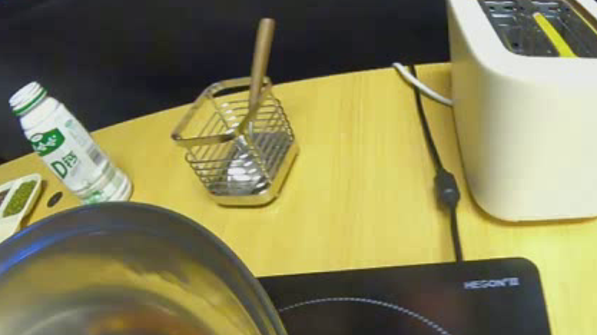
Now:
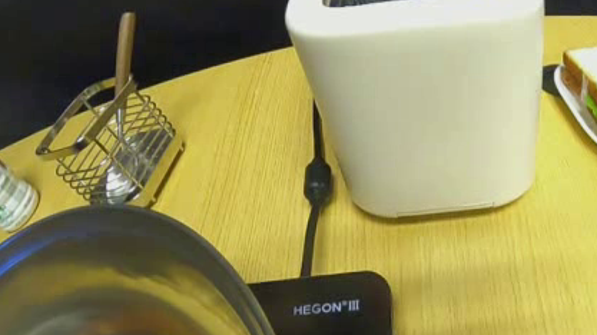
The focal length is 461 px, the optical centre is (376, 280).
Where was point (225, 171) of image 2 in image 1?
[346, 173]
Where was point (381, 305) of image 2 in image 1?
[528, 281]
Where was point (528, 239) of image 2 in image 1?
out of view
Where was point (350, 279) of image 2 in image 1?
[500, 261]
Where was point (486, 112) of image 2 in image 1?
out of view
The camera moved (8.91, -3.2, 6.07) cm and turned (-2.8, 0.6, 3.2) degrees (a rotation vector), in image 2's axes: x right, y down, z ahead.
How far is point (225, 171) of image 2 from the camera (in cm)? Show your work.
Same point in image 1: (346, 173)
Lens distortion: too large to triangulate
Depth: about 37.7 cm
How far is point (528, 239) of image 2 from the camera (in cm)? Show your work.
Same point in image 1: out of view, so can't triangulate
Depth: about 27.4 cm
